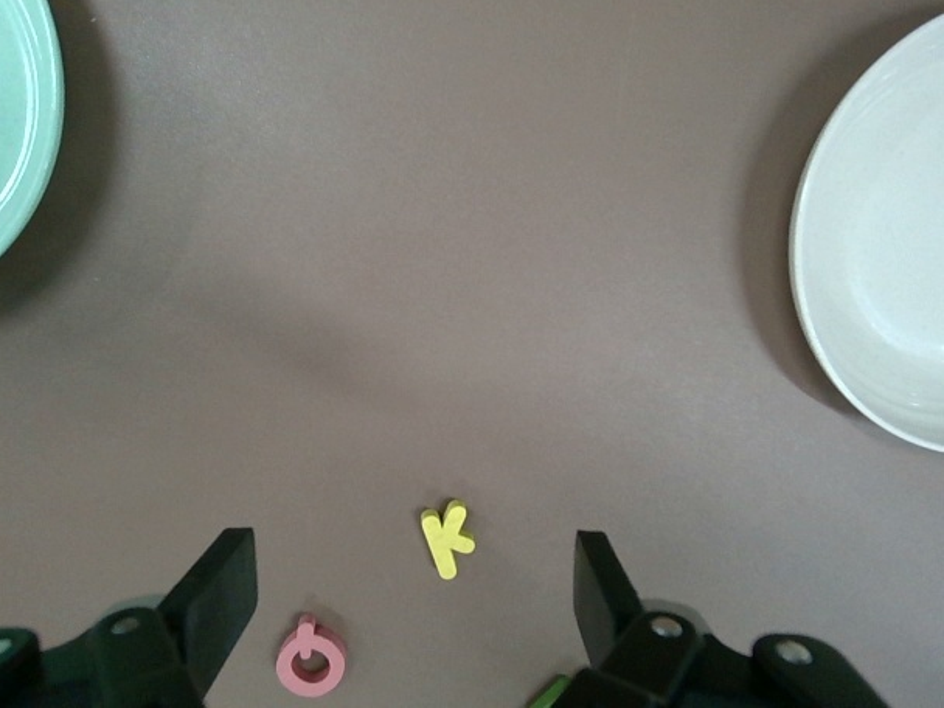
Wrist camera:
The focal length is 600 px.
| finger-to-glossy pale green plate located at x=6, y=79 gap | 26 cm |
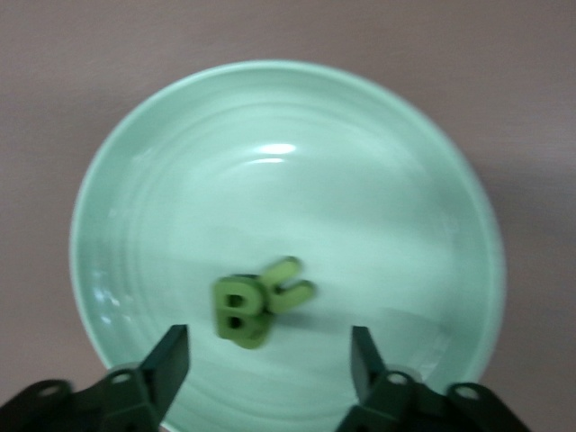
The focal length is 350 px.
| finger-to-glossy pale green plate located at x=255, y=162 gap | 9 cm |
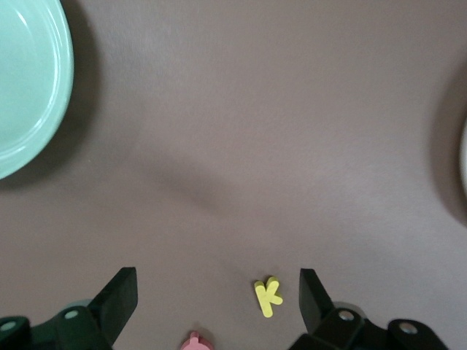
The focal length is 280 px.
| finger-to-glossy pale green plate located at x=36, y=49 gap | 22 cm |
